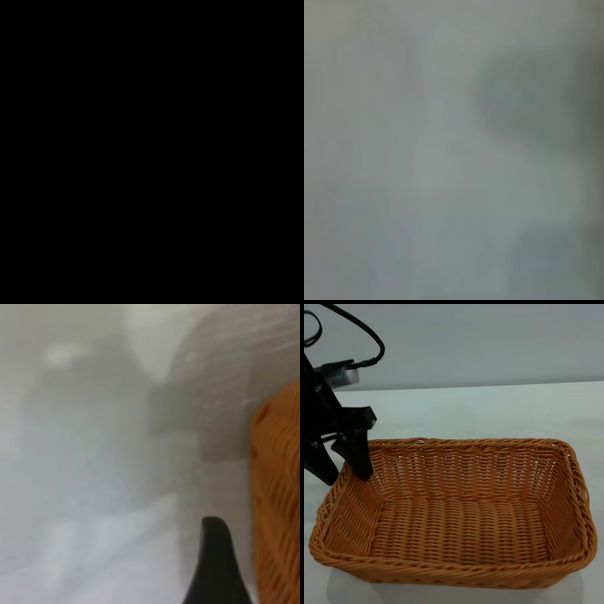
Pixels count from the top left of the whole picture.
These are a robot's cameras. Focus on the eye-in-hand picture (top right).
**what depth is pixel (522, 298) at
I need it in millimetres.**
~244 millimetres

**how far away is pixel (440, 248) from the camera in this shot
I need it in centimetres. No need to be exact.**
~24 centimetres

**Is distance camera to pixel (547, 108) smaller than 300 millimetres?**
Yes

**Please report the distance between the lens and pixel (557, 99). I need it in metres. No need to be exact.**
~0.25 metres

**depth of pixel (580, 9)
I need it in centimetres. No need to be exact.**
~25 centimetres

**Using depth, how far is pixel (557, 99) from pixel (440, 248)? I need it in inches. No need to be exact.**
~2 inches

